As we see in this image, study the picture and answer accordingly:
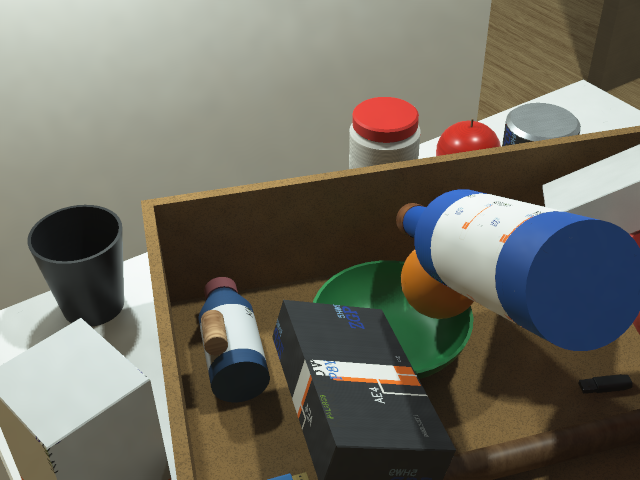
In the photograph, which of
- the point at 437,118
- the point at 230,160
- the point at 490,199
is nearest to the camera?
the point at 490,199

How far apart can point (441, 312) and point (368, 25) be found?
551mm

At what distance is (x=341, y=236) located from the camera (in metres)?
0.810

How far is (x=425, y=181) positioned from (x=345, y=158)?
1.552 feet

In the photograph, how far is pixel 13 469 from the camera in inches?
26.45

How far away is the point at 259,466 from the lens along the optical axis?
0.667 metres

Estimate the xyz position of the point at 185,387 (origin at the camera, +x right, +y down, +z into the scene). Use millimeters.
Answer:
(-116, 127, 730)

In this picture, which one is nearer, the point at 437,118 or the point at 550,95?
the point at 550,95

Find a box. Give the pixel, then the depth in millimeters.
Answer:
(358, 395), 592 millimeters

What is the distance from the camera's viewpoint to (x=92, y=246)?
0.809m

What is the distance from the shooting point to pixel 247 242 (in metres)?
0.787

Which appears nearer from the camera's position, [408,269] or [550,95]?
[408,269]

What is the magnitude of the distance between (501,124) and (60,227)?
552mm

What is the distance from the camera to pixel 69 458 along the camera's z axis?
1.559ft

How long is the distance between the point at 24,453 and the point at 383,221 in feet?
1.346

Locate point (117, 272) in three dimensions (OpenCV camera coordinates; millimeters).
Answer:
(-184, 30, 770)

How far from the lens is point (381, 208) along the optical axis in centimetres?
80.0

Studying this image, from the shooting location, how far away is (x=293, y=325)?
2.128 ft

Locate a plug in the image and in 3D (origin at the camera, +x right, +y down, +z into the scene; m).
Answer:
(606,384), at (0.242, 0.122, 0.715)
